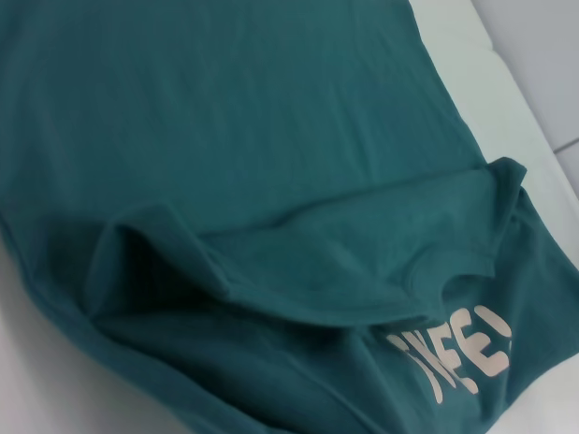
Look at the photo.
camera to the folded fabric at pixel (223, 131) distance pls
It's about 13.4 in away.

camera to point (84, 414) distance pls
It's about 8.2 in away.

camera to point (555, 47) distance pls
It's about 33.9 in away.

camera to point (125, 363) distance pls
It's about 8.9 in away.

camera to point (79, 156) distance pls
It's about 10.1 in away.

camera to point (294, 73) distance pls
It's about 16.9 in away.

